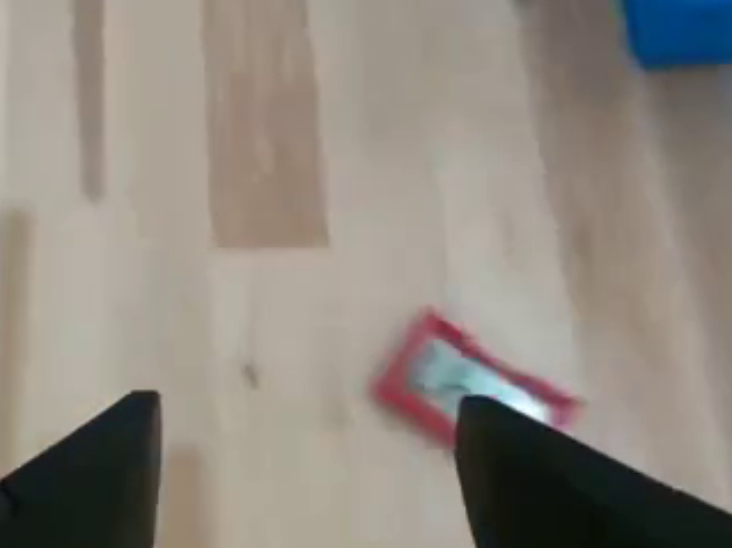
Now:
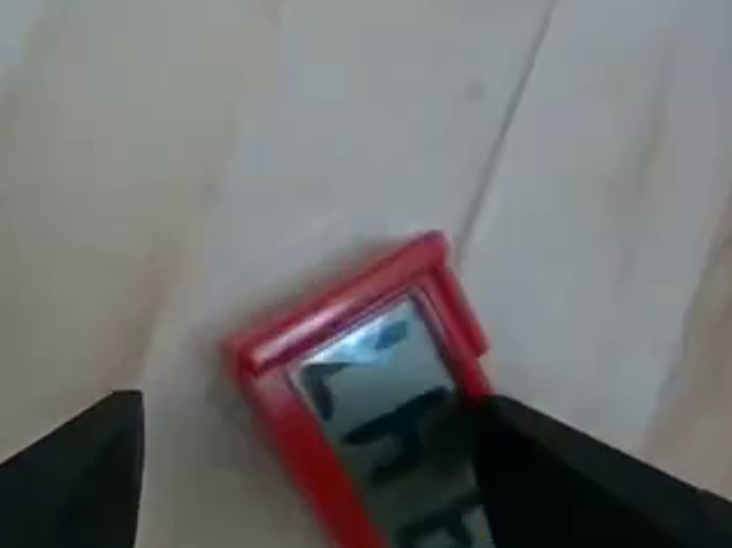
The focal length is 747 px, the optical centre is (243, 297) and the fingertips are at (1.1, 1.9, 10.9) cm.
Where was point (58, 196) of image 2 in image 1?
[283, 359]
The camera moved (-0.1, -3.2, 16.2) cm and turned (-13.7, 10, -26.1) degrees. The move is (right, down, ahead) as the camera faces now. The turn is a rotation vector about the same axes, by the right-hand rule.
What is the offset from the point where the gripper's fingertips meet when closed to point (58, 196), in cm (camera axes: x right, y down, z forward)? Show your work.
Same point in image 1: (283, 359)
Lens distortion: small
Corrected for the turn = (283, 359) rotated by (13.7, -10, 26.1) degrees = (165, 167)
Shift in x = 165 - 58 = 107 px
Pixels from centre = 165 - 243 = -78 px
Depth = (focal length · move right - pixels from centre · move ahead) / shift = (747 · (-0.1) - (-78) · 16.2) / 107 = (-74.7 - (-1263.6)) / 107 = 1188.9 / 107 = 11.1 cm
Right of the camera = (x - centre x) · depth / focal length = (58 - 243) · 11.1 / 747 = -2.7 cm
Down from the camera = (y - centre y) · depth / focal length = (196 - 297) · 11.1 / 747 = -1.5 cm
From the fingertips = (right, down, depth) - fingertips = (-2.7, -1.5, 11.1) - (1.1, 1.9, 10.9) = (-3.8, -3.4, 0.2) cm
Would the fingertips close on that exact spot? no
